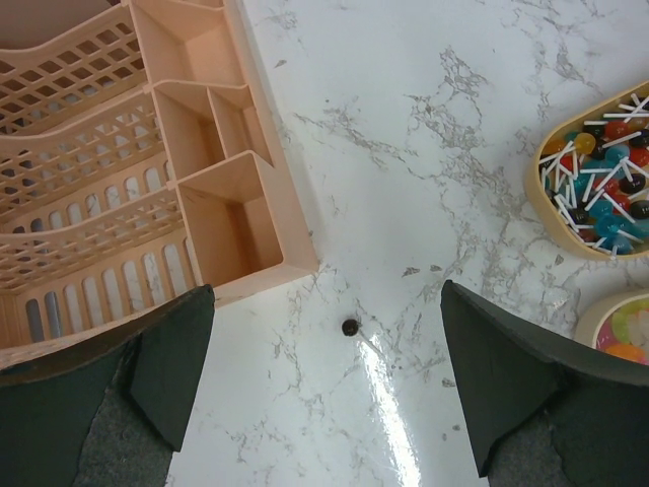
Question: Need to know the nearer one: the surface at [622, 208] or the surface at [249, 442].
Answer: The surface at [622, 208]

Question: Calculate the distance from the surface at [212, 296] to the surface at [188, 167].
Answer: 18.5 centimetres

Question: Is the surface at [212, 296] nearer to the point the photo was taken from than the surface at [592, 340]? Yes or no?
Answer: Yes

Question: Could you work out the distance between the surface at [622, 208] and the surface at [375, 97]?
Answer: 20.9 centimetres

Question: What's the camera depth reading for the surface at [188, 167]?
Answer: 30.4 centimetres

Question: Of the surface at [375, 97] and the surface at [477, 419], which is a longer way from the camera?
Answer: The surface at [375, 97]

